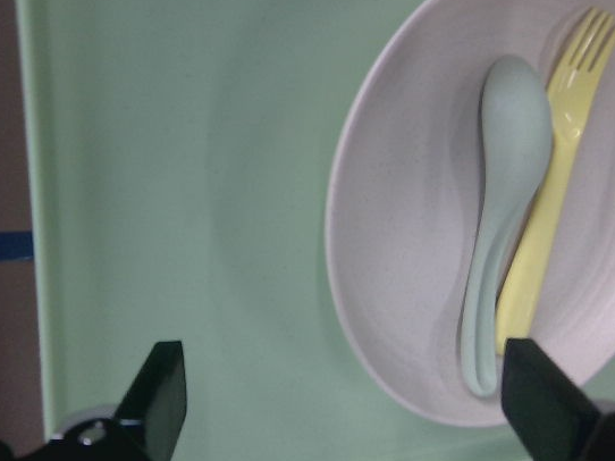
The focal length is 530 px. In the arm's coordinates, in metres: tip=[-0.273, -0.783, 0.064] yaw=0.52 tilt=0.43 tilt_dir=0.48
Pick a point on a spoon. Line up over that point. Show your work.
Spoon: at (515, 108)
Spot straight below the gripper: (278, 298)
Offset right in the image ~ 0.098 m
Offset up in the image ~ 0.071 m
Image right, in the arm's axes = (cos(yaw), sin(yaw)) = (cos(0.52), sin(0.52)) = (0.868, 0.497)
Image up, in the arm's axes = (-sin(yaw), cos(yaw)) = (-0.497, 0.868)
Move = offset right * image right + offset up * image up = 0.098 * (0.868, 0.497) + 0.071 * (-0.497, 0.868) = (0.050, 0.110) m
New position = tip + move = (-0.273, -0.783) + (0.050, 0.110) = (-0.223, -0.673) m
Distance to move = sqrt(0.050**2 + 0.110**2) = 0.121 m
Lined up before the move (within 0.02 m)? 0.121 >= 0.02, so no
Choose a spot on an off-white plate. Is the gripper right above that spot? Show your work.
Off-white plate: at (404, 193)
Spot straight below the gripper: (278, 298)
Offset right in the image ~ 0.053 m
Offset up in the image ~ 0.038 m
Image right, in the arm's axes = (cos(yaw), sin(yaw)) = (cos(0.52), sin(0.52)) = (0.868, 0.497)
Image up, in the arm's axes = (-sin(yaw), cos(yaw)) = (-0.497, 0.868)
Move = offset right * image right + offset up * image up = 0.053 * (0.868, 0.497) + 0.038 * (-0.497, 0.868) = (0.027, 0.059) m
New position = tip + move = (-0.273, -0.783) + (0.027, 0.059) = (-0.246, -0.724) m
Distance to move = sqrt(0.027**2 + 0.059**2) = 0.065 m
Lined up (within 0.02 m)? 0.065 >= 0.02, so no
